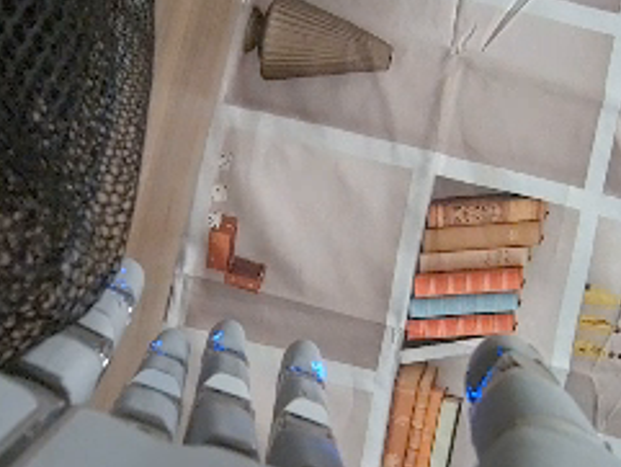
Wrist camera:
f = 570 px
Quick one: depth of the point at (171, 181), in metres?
0.421

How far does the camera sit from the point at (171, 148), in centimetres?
40.0

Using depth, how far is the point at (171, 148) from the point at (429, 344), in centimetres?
28.7

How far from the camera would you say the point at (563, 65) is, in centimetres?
56.8

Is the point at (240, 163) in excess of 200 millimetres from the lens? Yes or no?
Yes.

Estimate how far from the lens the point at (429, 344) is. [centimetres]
53.3

